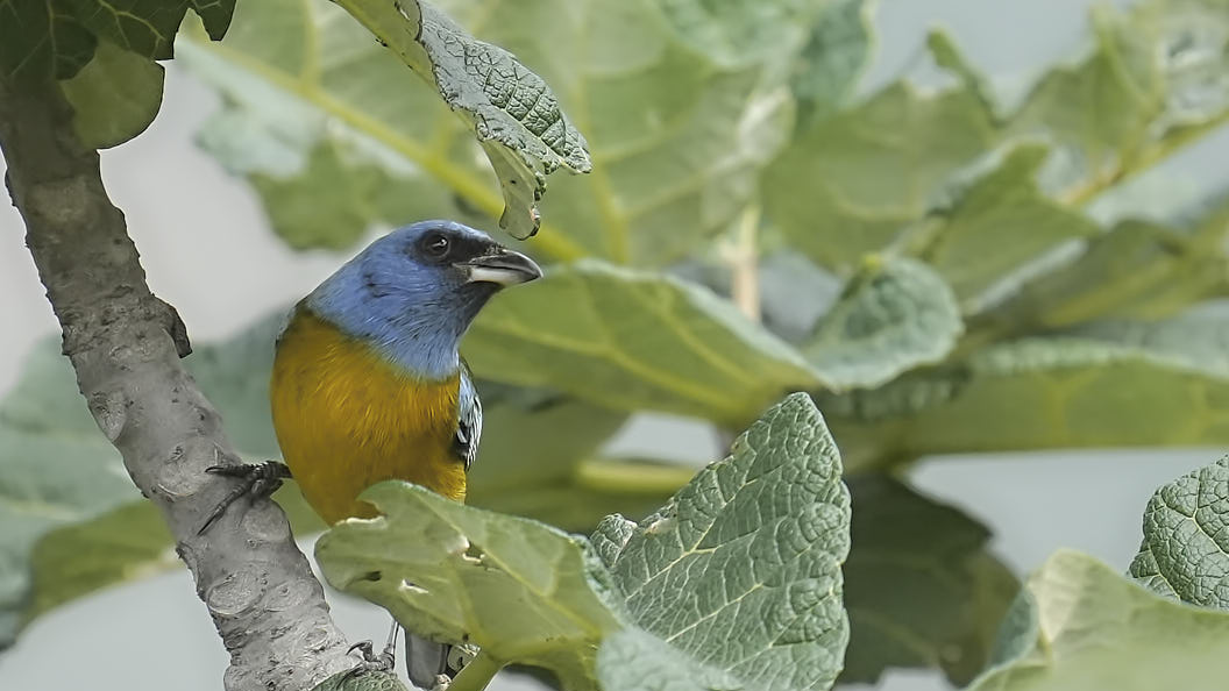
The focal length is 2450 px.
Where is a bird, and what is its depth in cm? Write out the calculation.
Position in the image: (386, 385)
Endpoints: (368, 662), (421, 223)
Size in pixels = √((421 − 368)² + (662 − 223)²) = 442 px
Real size ≈ 11.5 cm
Distance = focal length × real size ÷ size in pixels = 2450 × 11.5 ÷ 442 = 63.7 cm
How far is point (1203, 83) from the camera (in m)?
0.702
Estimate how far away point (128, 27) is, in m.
0.429
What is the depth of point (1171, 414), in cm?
66.5
